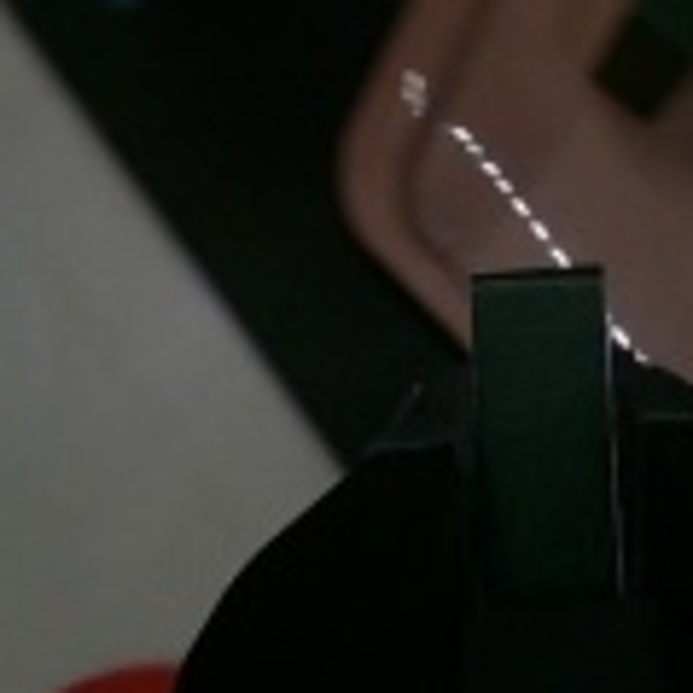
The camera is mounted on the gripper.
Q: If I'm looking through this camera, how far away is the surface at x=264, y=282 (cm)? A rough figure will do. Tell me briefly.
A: In camera coordinates, the surface at x=264, y=282 has a depth of 25 centimeters.
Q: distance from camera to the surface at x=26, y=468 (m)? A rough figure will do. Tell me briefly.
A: From where the picture was taken, the surface at x=26, y=468 is about 0.24 meters away.
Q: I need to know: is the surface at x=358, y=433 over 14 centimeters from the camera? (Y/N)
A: Y
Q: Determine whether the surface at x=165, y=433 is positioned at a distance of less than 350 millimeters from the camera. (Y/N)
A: Y
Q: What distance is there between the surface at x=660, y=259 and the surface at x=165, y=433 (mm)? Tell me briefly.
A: The surface at x=165, y=433 lies at a distance from the surface at x=660, y=259 of about 137 millimeters.
